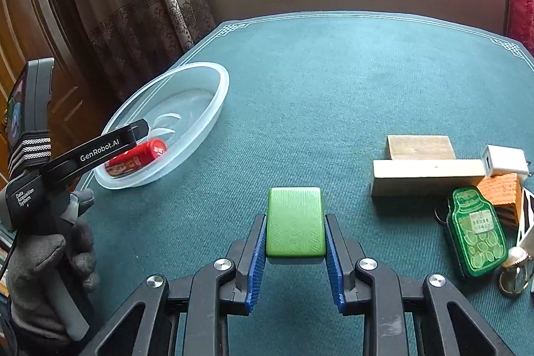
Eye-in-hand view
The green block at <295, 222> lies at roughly 4.4in from the camera.
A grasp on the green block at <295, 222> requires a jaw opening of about 1.1in.
